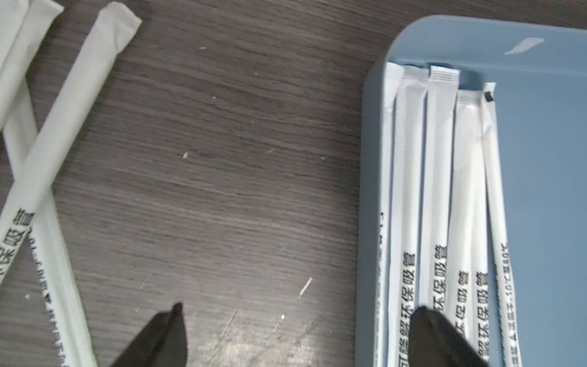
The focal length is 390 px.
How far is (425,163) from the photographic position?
18.9 centimetres

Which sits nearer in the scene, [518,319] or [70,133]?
[70,133]

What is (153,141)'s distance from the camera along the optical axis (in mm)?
171

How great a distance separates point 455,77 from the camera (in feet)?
0.623

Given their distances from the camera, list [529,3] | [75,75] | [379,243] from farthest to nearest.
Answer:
[529,3] > [379,243] > [75,75]

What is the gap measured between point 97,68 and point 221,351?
129mm

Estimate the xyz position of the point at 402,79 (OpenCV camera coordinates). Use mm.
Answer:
(53, -48, 184)

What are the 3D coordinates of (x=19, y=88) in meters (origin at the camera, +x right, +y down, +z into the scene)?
(-0.112, -0.037, 0.151)

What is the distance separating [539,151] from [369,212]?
102 mm

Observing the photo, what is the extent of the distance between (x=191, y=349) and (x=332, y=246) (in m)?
0.077

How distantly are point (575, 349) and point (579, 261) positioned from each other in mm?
42

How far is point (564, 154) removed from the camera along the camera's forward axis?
210mm

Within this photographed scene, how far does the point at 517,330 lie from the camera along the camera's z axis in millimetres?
210

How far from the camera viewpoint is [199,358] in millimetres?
185

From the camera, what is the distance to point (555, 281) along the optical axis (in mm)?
214

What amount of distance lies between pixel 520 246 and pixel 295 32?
154mm

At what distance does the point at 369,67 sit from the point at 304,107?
3.9 cm

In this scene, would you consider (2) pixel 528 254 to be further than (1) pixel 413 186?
Yes

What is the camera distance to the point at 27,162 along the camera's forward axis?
154 mm

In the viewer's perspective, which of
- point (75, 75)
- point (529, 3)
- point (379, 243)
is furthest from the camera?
point (529, 3)

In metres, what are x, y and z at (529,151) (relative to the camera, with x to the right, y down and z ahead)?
(0.124, -0.017, 0.205)

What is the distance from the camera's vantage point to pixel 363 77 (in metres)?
0.188

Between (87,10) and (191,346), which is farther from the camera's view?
(191,346)
